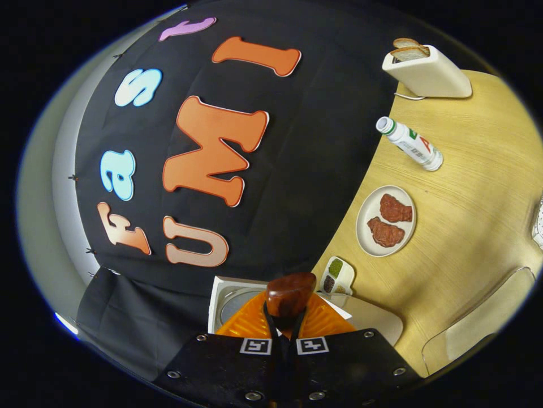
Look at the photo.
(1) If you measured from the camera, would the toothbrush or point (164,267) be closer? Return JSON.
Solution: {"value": null}
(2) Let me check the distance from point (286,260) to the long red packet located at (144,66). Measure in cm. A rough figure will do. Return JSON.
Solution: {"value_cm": null}
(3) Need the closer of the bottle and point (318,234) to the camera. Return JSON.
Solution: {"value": "bottle"}
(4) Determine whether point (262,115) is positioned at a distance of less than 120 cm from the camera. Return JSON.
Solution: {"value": true}
